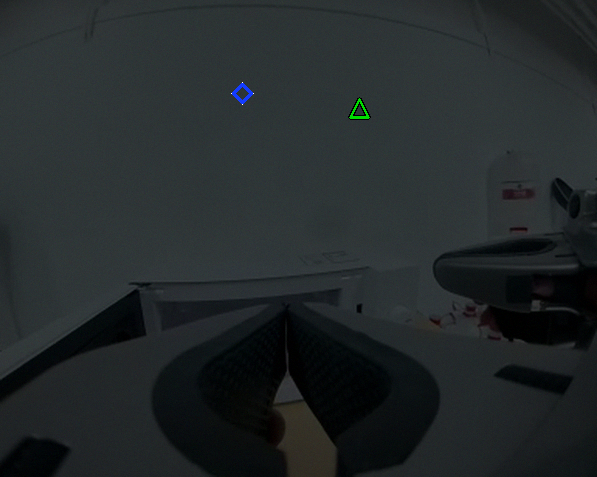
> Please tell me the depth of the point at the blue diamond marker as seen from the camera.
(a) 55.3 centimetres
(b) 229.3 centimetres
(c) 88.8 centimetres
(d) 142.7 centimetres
c
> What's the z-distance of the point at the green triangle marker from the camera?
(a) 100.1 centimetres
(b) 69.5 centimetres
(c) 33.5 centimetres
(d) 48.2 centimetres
a
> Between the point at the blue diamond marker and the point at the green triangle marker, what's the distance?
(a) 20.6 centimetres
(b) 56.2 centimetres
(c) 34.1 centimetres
b
